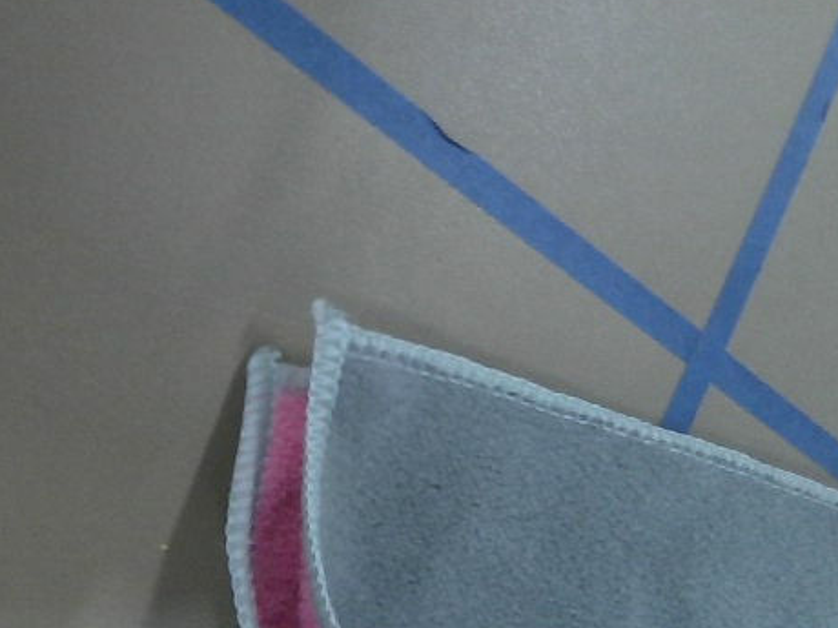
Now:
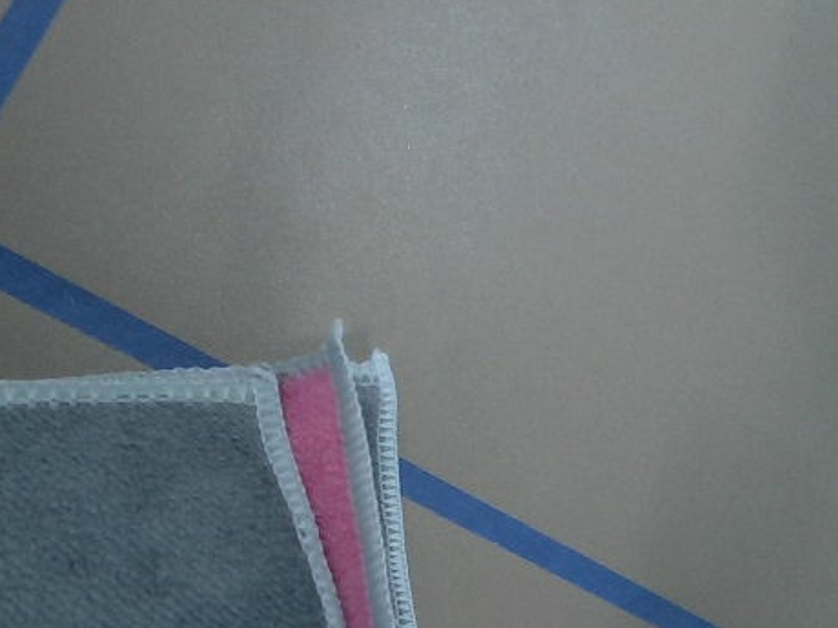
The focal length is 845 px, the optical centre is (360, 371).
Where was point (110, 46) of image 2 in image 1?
[836, 196]
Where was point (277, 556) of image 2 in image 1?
out of view
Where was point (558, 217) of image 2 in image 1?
out of view
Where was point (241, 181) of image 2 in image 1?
out of view
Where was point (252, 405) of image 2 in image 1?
out of view
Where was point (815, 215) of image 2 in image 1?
out of view
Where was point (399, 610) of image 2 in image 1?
out of view
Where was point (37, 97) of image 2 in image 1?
[789, 245]
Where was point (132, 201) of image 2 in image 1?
out of view
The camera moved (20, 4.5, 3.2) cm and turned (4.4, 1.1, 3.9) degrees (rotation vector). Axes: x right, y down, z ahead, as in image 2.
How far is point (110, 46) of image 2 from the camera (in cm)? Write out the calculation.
In image 1: (836, 196)
Lens distortion: small
Without the rotation = (836, 196) rotated by (-4.4, -1.1, -3.9) degrees = (798, 234)
Disparity in x = 798 − 110 = 688 px
Pixels from centre = 798 − 360 = 438 px
Depth = (focal length × move right − pixels from centre × move ahead) / disparity = (845 × 20 − 438 × 3.2) / 688 = (16900 − 1401.6) / 688 = 15498.4 / 688 = 22.5 cm
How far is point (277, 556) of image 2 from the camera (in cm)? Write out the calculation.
In image 1: out of view, so can't triangulate
Depth by eye ≈ 19.4 cm
